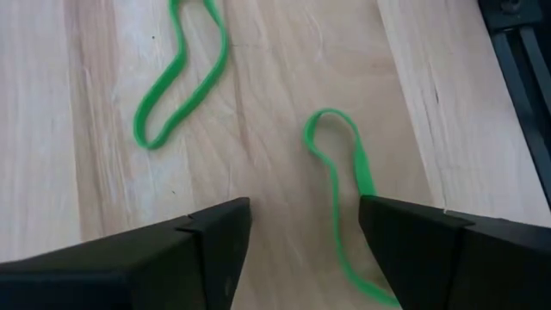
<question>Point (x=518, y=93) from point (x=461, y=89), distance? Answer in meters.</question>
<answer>~0.021 meters.</answer>
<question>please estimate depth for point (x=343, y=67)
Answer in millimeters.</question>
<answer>~99 millimeters.</answer>
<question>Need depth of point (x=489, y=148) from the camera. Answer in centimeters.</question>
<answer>~9.2 centimeters.</answer>
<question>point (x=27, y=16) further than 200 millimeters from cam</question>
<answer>No.</answer>
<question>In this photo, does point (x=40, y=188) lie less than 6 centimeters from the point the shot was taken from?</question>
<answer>No.</answer>
